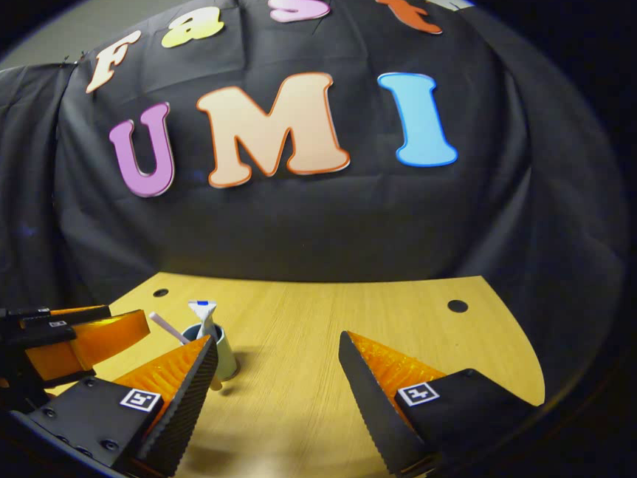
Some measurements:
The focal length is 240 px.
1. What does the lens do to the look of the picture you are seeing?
The wide-angle lens bends the scene and leaves the corners dark.
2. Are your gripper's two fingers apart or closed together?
Apart
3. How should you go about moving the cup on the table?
Grip it gently around its sides and keep it level so nothing inside falls out.
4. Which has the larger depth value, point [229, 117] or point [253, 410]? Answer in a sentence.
Of the two, point [229, 117] and point [253, 410], the farther is point [229, 117].
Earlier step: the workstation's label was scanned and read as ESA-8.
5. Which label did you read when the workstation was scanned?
ESA-8
